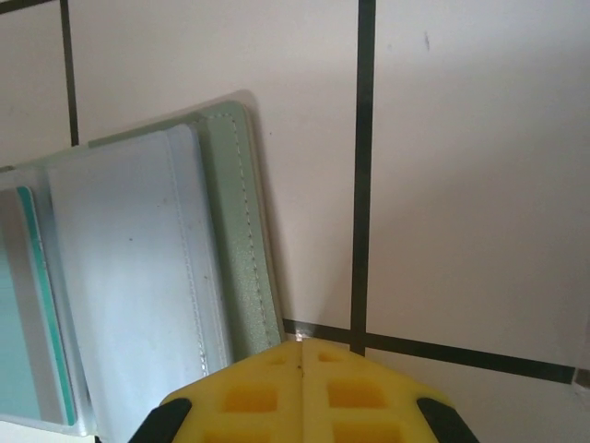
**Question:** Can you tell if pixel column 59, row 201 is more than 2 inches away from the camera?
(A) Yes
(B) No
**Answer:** A

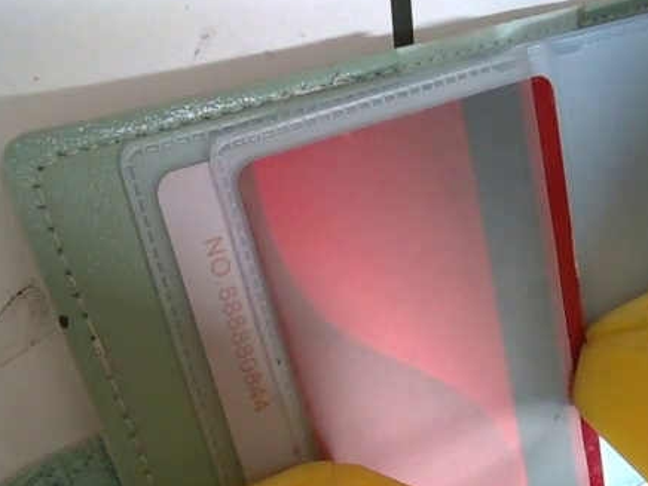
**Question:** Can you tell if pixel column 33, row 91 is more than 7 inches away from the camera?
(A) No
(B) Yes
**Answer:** A

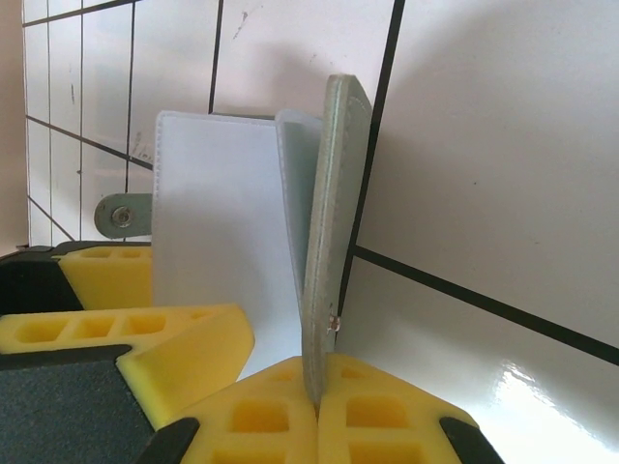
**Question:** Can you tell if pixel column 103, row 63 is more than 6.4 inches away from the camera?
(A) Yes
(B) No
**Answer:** A

